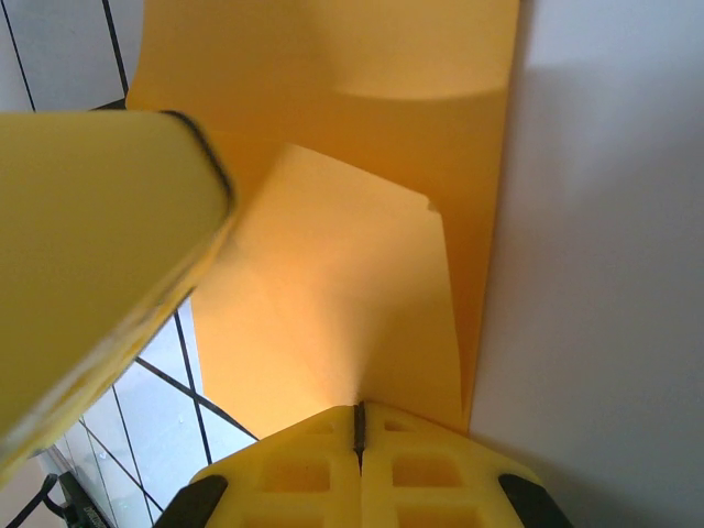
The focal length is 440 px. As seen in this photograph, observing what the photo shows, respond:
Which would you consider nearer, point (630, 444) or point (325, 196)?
point (630, 444)

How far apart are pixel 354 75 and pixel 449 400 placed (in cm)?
5.8

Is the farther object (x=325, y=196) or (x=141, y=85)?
(x=141, y=85)

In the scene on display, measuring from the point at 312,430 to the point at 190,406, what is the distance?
103 millimetres

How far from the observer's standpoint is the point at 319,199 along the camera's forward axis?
0.08 metres

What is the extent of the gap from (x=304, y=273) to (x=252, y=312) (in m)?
0.03

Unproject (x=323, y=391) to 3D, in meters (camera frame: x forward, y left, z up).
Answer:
(0.102, 0.006, -0.029)

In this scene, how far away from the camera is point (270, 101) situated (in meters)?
0.09

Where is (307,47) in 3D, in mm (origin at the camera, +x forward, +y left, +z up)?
(76, 8, 39)

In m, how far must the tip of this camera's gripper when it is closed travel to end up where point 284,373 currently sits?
0.03

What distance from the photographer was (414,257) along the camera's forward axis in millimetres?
73

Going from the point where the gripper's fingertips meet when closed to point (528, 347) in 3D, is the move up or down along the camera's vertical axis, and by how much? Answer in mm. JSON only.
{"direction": "up", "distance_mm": 23}

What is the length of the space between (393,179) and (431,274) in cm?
1.7

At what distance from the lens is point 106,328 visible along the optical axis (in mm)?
43

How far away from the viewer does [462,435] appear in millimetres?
78

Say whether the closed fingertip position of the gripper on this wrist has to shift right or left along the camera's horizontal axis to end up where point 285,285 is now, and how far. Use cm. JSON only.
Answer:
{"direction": "left", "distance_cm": 1.7}

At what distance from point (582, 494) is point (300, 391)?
0.07 meters

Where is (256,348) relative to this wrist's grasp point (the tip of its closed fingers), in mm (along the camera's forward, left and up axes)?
(24, 28, 13)

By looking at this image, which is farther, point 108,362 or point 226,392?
point 226,392

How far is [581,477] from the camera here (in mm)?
65

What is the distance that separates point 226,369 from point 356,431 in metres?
0.07

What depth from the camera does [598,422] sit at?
0.06m

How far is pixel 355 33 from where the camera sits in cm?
6.9

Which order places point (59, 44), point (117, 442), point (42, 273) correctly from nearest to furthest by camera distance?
point (42, 273)
point (59, 44)
point (117, 442)

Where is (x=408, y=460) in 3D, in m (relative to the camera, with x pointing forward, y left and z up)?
(0.070, -0.009, -0.031)

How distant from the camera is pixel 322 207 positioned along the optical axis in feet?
0.27

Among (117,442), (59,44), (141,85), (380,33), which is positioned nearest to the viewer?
(380,33)
